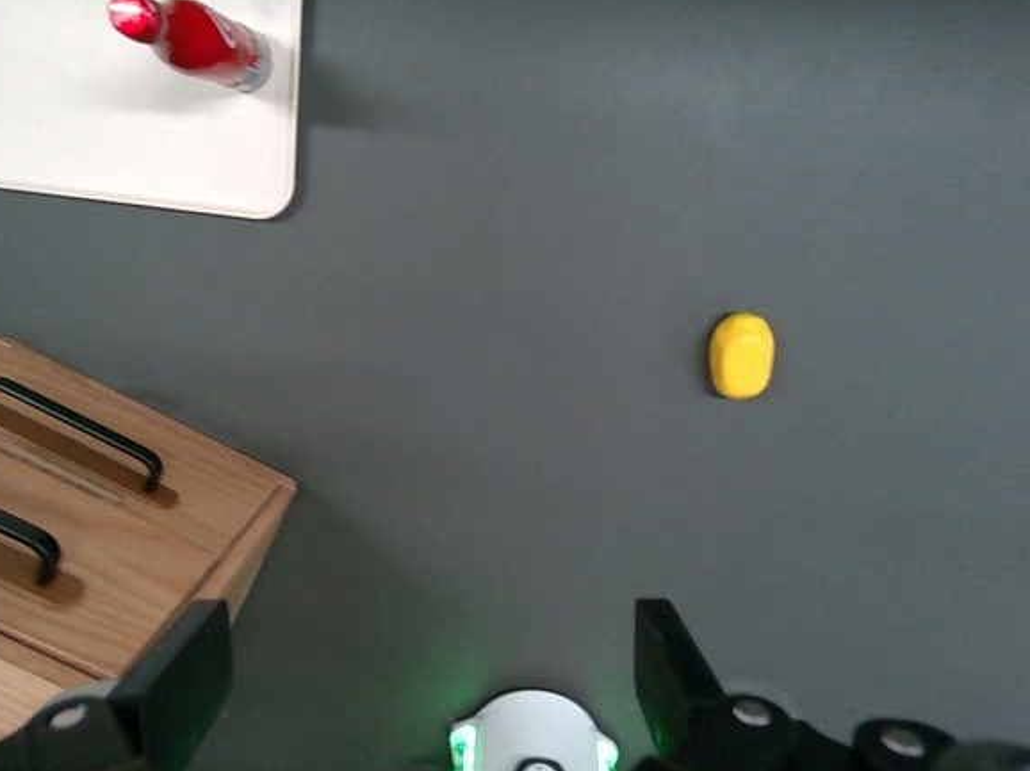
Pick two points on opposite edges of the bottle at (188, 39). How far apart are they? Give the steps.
Physical size ≈ 4.9 cm
Edges: (174, 68), (205, 6)
Size in the image = √((205 - 174)² + (68 - 6)²) = 69 px
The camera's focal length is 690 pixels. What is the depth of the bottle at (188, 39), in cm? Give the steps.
Distance from the camera = focal length × physical size / size in the image = 690 × 4.9 / 69 = 49.0 cm
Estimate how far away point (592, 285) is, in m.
0.637
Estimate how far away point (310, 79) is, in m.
0.598
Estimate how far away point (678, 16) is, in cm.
56.9
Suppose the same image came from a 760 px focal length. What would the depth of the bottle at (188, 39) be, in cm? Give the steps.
Distance from the camera = focal length × physical size / size in the image = 760 × 4.9 / 69 = 54.0 cm
